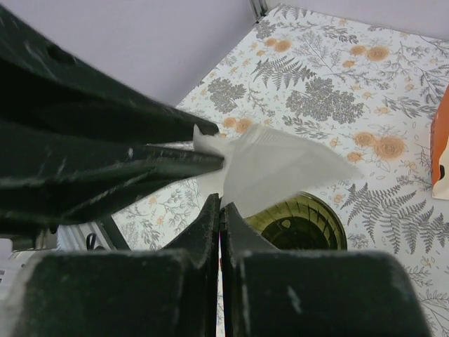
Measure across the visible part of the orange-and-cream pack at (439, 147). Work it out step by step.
Actual span ≈ 13.3 cm
Endpoints: (439, 105), (439, 198)
Apparent span = 198 − 105 = 93 px
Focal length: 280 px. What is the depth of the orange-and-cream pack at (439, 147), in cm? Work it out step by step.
Depth = focal length × actual span / apparent span = 280 × 13.3 / 93 = 40.0 cm
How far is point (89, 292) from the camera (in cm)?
3.1
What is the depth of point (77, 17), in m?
0.543
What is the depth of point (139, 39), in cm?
64.2
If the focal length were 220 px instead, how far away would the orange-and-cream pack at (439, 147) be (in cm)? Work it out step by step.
Depth = focal length × actual span / apparent span = 220 × 13.3 / 93 = 31.5 cm
